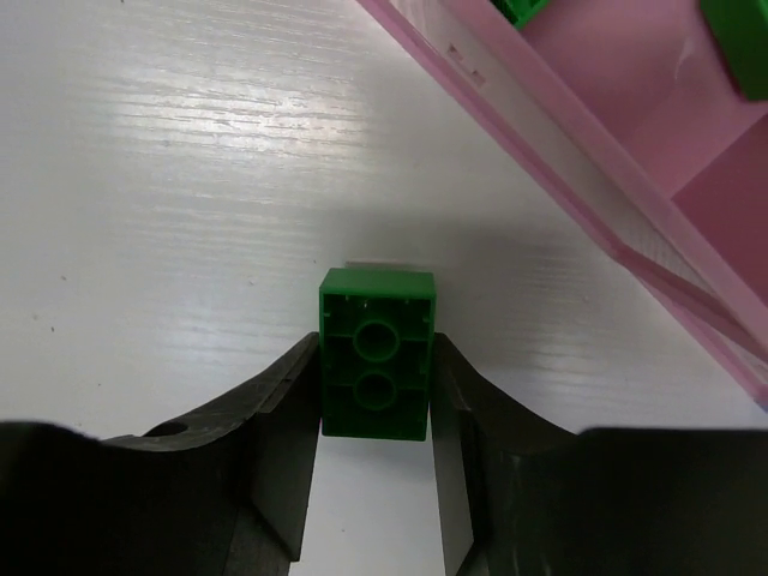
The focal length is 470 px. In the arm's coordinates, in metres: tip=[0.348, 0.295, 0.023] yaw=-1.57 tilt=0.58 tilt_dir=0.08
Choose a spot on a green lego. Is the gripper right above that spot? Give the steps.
Green lego: at (377, 312)
Going straight down, the gripper lands at: (376, 345)
Offset right in the image ≈ 0.002 m
Offset up in the image ≈ 0.017 m
Image right, in the arm's axes = (cos(yaw), sin(yaw)) = (cos(-1.57), sin(-1.57)) = (0.001, -1.000)
Image up, in the arm's axes = (-sin(yaw), cos(yaw)) = (1.000, 0.001)
Move = offset right × image right + offset up × image up = 0.002 × (0.001, -1.000) + 0.017 × (1.000, 0.001) = (0.017, -0.002) m
Goal = tip + move = (0.348, 0.295) + (0.017, -0.002) = (0.365, 0.293) m
Distance to move = √(0.017² + (-0.002)²) = 0.017 m
Lined up (within 0.02 m)? 0.017 < 0.02, so yes
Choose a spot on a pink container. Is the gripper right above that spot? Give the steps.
Pink container: at (612, 99)
Going straight down, the gripper lands at: (376, 345)
Offset right in the image ≈ 0.067 m
Offset up in the image ≈ 0.074 m
Image right, in the arm's axes = (cos(yaw), sin(yaw)) = (cos(-1.57), sin(-1.57)) = (0.001, -1.000)
Image up, in the arm's axes = (-sin(yaw), cos(yaw)) = (1.000, 0.001)
Move = offset right × image right + offset up × image up = 0.067 × (0.001, -1.000) + 0.074 × (1.000, 0.001) = (0.074, -0.067) m
Goal = tip + move = (0.348, 0.295) + (0.074, -0.067) = (0.422, 0.228) m
Distance to move = √(0.074² + (-0.067)²) = 0.100 m
Lined up (within 0.02 m)? 0.100 ≥ 0.02, so no
